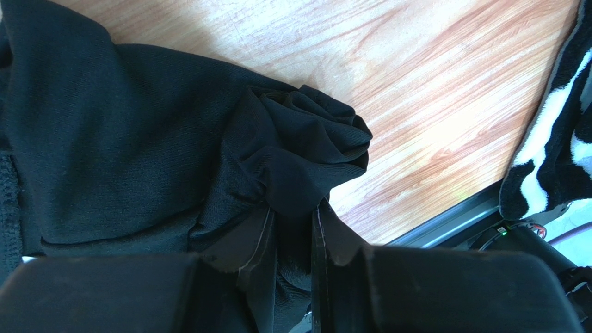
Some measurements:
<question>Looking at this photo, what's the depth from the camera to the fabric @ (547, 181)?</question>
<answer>277 millimetres</answer>
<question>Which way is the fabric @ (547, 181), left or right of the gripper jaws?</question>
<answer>Right</answer>
